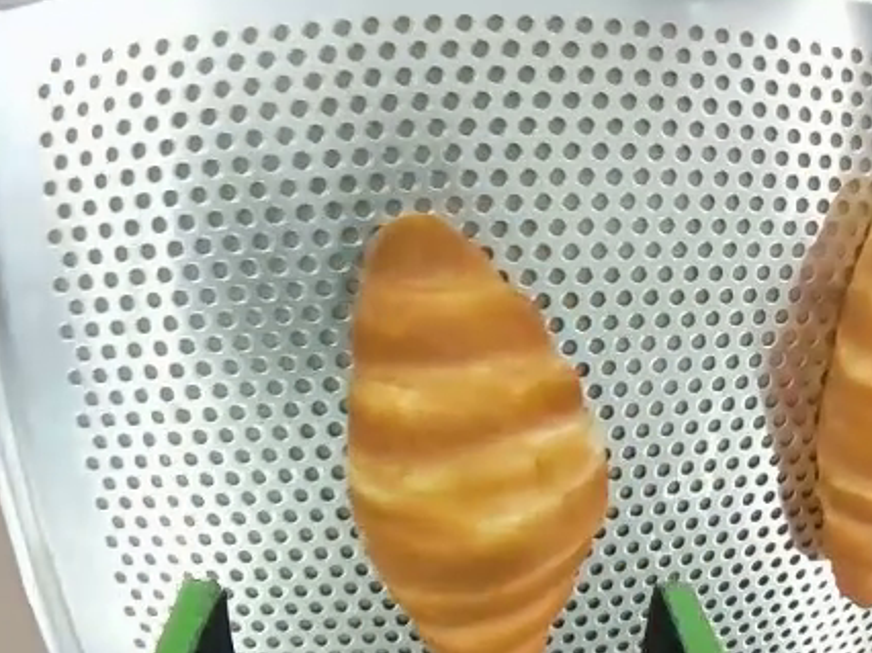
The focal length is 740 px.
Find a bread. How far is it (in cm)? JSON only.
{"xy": [480, 475], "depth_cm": 17.1}
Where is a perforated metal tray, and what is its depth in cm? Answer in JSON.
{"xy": [187, 123], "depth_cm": 18.1}
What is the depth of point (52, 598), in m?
0.221
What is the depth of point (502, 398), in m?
0.172
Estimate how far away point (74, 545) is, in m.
0.220
